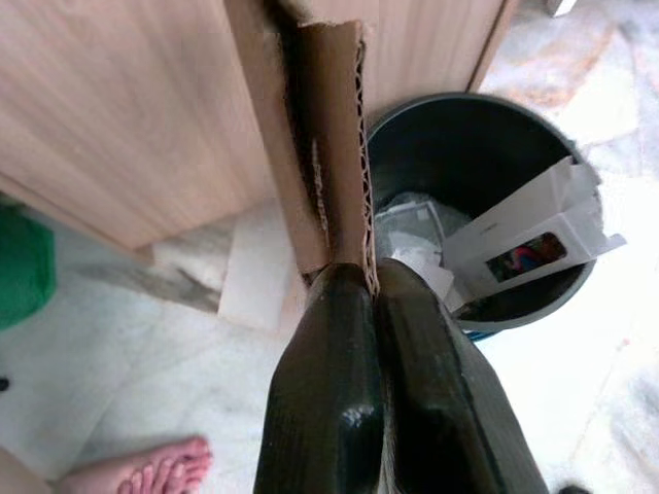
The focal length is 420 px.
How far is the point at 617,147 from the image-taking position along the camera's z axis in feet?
2.606

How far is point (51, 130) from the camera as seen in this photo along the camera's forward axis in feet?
1.412

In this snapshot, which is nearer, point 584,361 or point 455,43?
point 455,43

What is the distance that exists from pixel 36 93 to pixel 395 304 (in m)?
0.446

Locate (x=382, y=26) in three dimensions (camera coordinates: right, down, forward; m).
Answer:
(0.051, -0.233, 0.446)

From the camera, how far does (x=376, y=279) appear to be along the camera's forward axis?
78mm

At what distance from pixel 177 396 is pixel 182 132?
41.1 cm

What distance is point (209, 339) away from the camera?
2.265 feet

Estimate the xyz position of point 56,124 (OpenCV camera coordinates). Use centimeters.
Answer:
(-28.2, -12.3, 42.5)

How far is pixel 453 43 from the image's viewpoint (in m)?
0.503

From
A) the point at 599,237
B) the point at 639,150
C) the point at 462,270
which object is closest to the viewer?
the point at 599,237

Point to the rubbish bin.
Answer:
[484, 185]

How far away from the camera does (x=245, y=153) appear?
0.605m

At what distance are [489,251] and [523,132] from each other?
0.512ft

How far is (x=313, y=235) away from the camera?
0.324 ft

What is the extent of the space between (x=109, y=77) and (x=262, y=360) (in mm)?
454

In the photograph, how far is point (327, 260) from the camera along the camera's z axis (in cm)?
9.8

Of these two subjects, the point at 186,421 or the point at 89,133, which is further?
the point at 186,421
